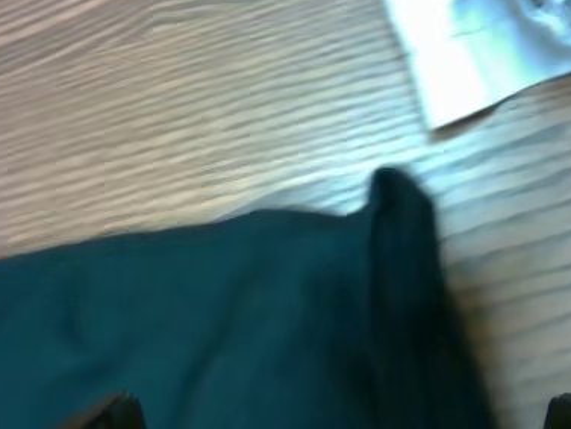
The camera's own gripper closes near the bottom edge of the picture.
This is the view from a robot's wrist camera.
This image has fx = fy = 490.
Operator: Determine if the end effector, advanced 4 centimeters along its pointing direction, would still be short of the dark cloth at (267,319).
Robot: yes
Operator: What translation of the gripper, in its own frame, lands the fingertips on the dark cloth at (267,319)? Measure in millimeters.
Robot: left: 30 millimeters, down: 38 millimeters and forward: 91 millimeters
